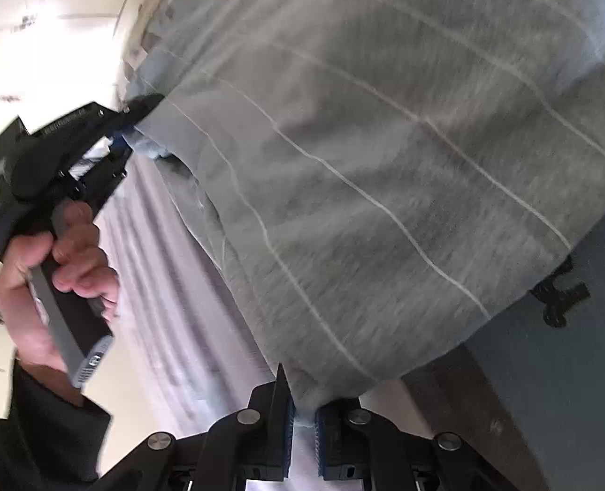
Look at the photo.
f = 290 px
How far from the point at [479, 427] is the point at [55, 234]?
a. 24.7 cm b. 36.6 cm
a
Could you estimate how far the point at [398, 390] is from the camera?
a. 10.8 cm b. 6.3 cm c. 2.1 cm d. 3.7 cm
a
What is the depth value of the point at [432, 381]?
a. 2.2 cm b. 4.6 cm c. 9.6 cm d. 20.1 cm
c
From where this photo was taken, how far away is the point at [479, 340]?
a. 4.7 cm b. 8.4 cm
b
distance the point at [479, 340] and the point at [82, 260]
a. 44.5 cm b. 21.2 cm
b
